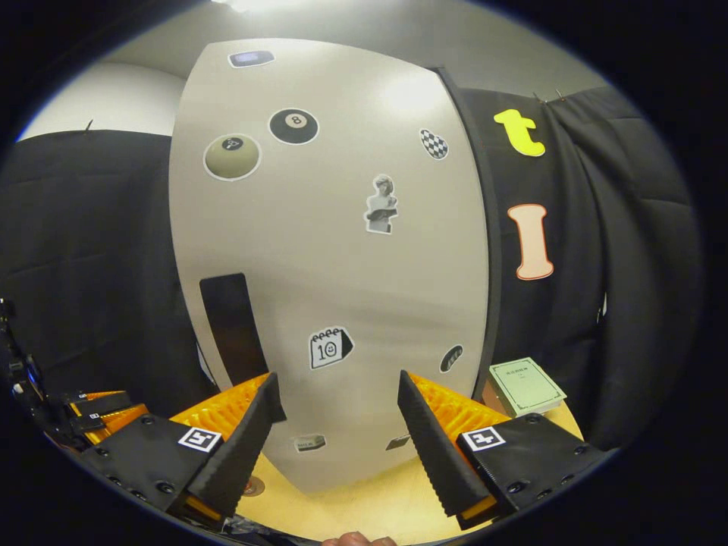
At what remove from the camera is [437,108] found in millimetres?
273

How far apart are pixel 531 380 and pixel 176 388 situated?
1.417 m

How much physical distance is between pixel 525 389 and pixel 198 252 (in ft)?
2.590

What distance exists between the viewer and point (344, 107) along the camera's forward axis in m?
0.200

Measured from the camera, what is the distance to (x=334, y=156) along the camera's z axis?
0.200 m

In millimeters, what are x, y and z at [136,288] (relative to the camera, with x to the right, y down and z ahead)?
(-935, 66, 675)

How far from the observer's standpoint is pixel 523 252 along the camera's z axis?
78.6 cm

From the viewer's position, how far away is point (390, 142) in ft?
0.762

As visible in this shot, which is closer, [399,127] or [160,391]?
[399,127]

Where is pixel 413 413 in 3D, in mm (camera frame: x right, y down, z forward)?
(29, 86, 111)

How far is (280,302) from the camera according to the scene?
18.7cm

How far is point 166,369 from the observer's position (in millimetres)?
745

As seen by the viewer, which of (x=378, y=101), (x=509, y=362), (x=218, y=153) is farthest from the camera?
(x=509, y=362)

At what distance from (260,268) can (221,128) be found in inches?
5.61

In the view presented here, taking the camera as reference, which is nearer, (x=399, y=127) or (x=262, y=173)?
(x=262, y=173)

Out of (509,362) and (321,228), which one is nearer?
(321,228)

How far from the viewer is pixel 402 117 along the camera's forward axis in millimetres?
240

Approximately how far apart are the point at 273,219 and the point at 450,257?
0.703 ft

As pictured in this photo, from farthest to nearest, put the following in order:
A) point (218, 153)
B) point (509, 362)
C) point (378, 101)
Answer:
point (509, 362) → point (378, 101) → point (218, 153)

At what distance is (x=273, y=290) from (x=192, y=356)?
3.767 ft

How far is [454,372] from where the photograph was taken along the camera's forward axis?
0.333 meters

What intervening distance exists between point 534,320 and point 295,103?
1090 millimetres

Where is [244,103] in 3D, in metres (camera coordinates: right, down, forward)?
(-0.100, -0.175, 0.147)
